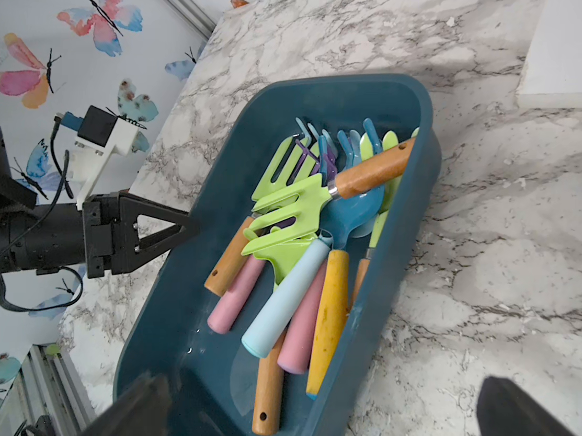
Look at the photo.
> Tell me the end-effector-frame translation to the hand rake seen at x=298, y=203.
left 1.6 cm, then down 6.1 cm, then forward 23.5 cm
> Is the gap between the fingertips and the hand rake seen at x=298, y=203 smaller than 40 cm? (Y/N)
Y
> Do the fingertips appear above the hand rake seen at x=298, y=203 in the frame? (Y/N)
N
